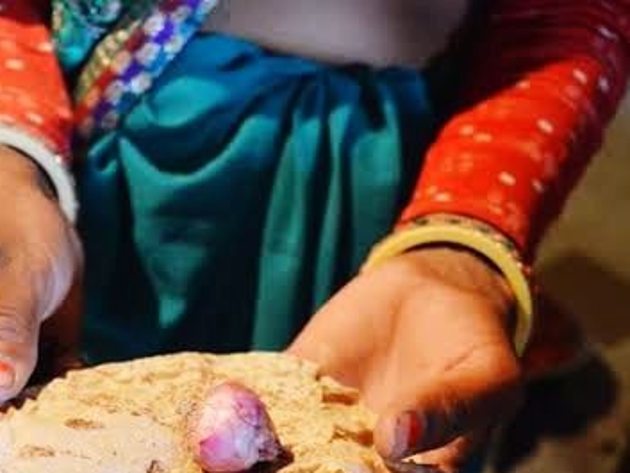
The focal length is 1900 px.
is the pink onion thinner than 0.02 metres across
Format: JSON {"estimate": false}
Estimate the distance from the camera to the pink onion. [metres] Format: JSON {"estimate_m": 0.775}
